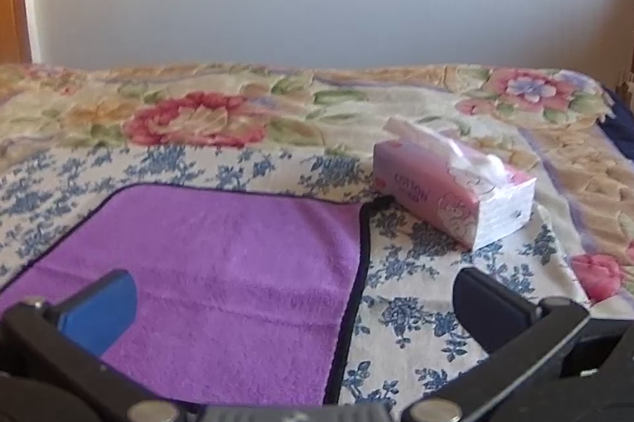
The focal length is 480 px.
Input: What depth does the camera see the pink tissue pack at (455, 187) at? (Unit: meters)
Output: About 0.419 m.
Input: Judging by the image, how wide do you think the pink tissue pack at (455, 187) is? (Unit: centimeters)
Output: About 8.3 cm.
